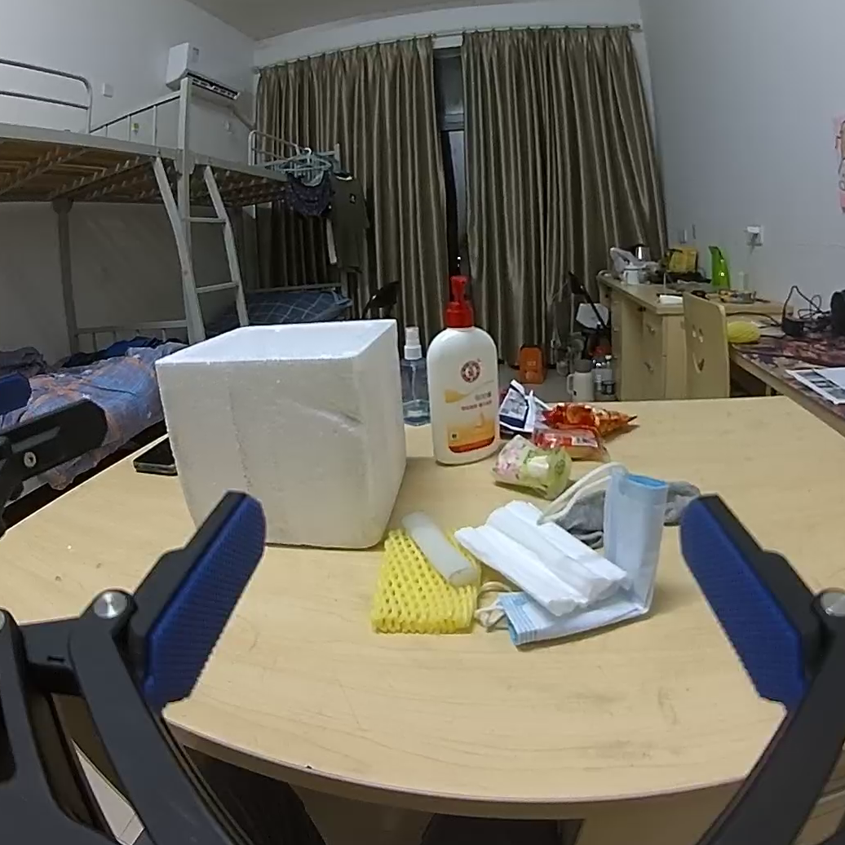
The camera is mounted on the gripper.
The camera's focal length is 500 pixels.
If this image loads line by line from the top down, which of the white foam stick at (459, 572) or the white lotion pump bottle at (459, 361) appears on screen first?
Answer:
The white lotion pump bottle.
Someone directly behind the camera, looking where it looks, wants to face the white foam box at (291, 417). Should they turn right or left?
Answer:
Left.
Considering only the white lotion pump bottle at (459, 361) and the white foam stick at (459, 572), is the white foam stick at (459, 572) in the background or the foreground?
Answer:
The foreground.
